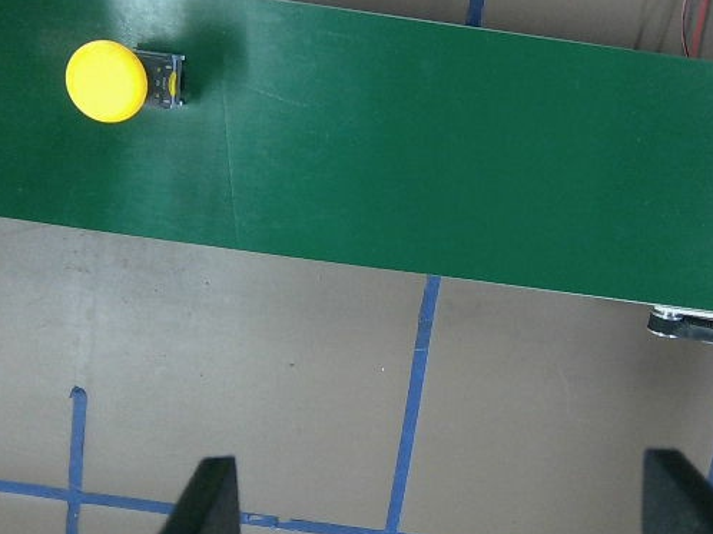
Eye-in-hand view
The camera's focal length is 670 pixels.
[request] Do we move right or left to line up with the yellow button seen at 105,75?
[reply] left
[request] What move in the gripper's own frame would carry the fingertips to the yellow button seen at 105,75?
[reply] 6.2 inches left, 4.5 inches up and 7.7 inches forward
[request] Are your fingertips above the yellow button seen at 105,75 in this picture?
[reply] no
